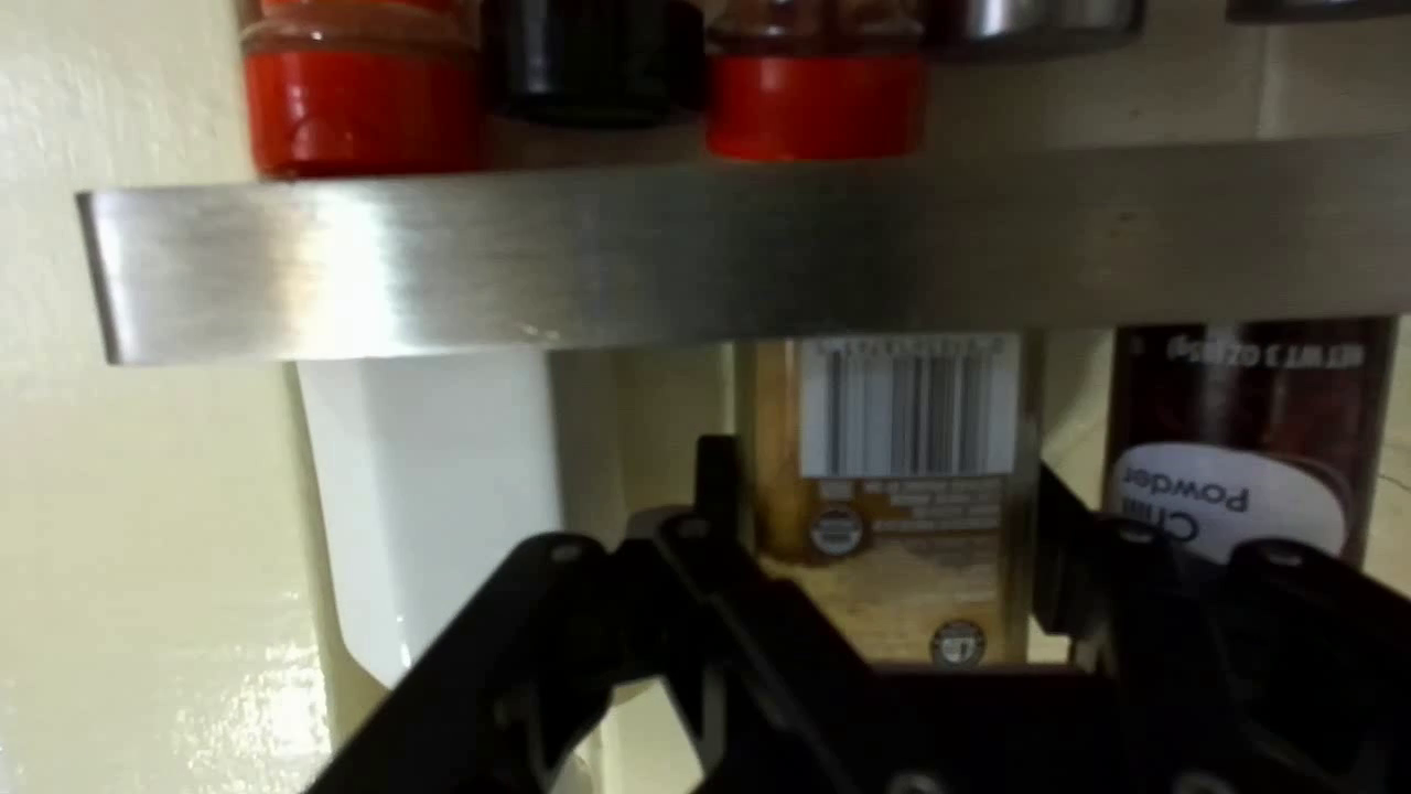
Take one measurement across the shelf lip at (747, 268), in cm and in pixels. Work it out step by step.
Real span ≈ 2.4 cm
Edges: (743, 166), (750, 338)
Apparent span = √((750 − 743)² + (338 − 166)²) = 172 px
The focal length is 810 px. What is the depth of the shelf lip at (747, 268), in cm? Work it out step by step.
Depth = focal length × real span ÷ apparent span = 810 × 2.4 ÷ 172 = 11.3 cm
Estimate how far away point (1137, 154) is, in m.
0.113
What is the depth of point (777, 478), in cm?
13.3
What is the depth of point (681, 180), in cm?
11.3
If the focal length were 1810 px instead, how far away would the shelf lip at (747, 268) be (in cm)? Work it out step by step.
Depth = focal length × real span ÷ apparent span = 1810 × 2.4 ÷ 172 = 25.3 cm
